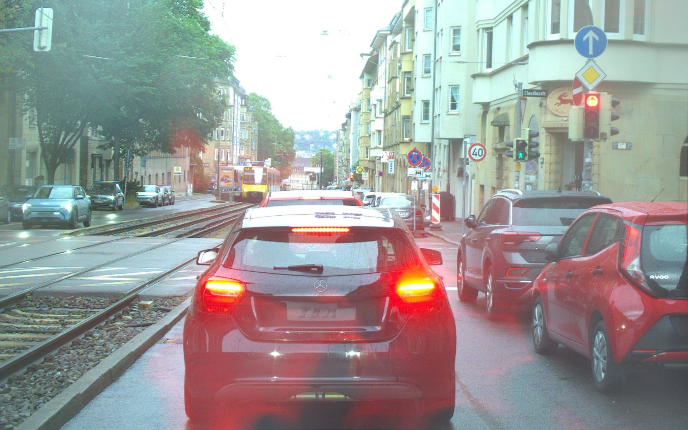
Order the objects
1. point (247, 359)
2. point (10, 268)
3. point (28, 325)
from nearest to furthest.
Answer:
point (247, 359) < point (28, 325) < point (10, 268)

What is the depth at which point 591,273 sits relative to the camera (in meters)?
9.94

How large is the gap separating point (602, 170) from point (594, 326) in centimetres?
2535

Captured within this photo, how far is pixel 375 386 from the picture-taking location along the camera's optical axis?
753 cm

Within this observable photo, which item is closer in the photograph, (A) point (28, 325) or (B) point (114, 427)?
(B) point (114, 427)

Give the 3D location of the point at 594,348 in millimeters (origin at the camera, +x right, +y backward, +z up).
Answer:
(2022, -9829, -1093)

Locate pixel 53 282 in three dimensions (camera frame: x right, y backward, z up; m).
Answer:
(-4.34, -18.48, -1.08)

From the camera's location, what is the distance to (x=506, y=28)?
47.7 meters

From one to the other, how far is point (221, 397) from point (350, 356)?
2.75ft

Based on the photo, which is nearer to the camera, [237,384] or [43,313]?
[237,384]

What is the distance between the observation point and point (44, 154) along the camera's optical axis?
234 feet

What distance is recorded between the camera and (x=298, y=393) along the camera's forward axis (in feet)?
24.7

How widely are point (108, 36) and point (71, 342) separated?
152 feet

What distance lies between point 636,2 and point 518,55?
36.0 feet

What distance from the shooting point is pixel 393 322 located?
7379mm

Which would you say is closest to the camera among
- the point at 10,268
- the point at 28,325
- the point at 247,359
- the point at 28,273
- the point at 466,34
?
the point at 247,359

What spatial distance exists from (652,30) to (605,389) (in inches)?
1048

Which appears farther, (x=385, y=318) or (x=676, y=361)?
(x=676, y=361)

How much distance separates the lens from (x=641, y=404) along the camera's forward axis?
910 cm

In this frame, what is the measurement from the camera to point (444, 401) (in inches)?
297

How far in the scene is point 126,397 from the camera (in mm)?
9217

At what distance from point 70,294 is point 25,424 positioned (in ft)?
30.4

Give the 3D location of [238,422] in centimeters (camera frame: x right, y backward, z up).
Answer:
(-66, -786, -135)
